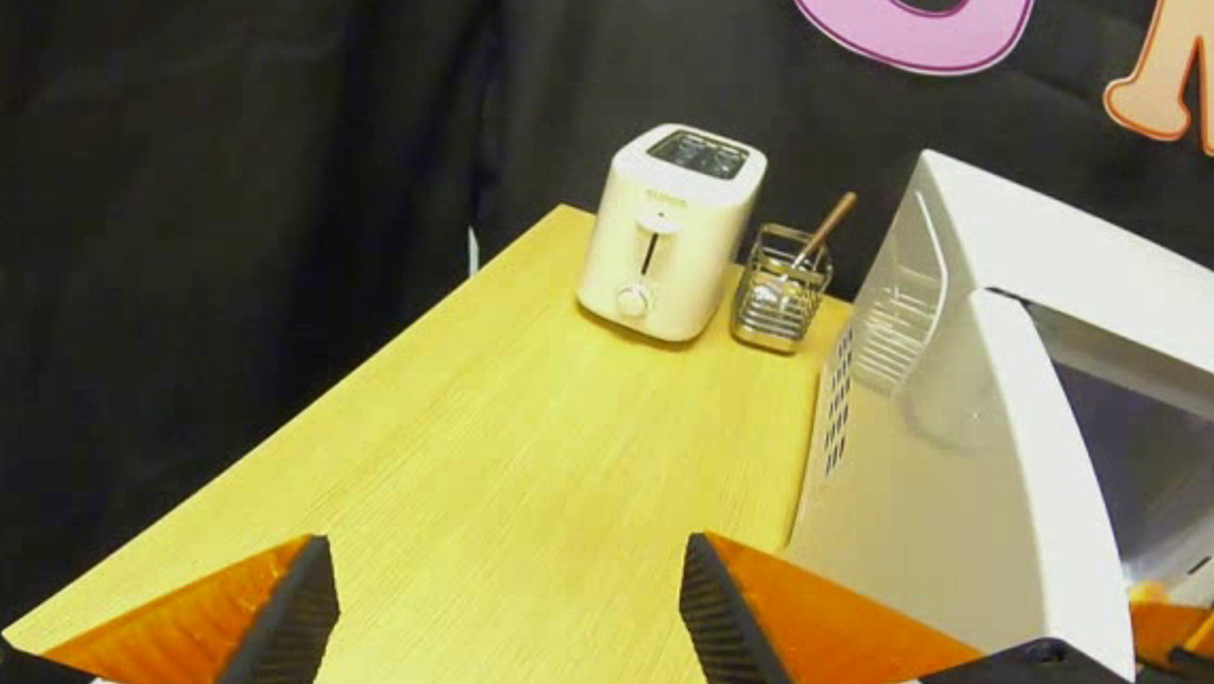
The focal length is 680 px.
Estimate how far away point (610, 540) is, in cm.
37.7
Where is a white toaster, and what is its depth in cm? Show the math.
Position in the image: (669, 231)
Edges: (598, 208), (734, 254)
Span in the image = √((734 − 598)² + (254 − 208)²) = 144 px
Physical span ≈ 12.1 cm
Distance from the camera = focal length × physical span / span in the image = 680 × 12.1 / 144 = 57.1 cm
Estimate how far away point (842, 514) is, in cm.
30.9
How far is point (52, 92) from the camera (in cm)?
33.5
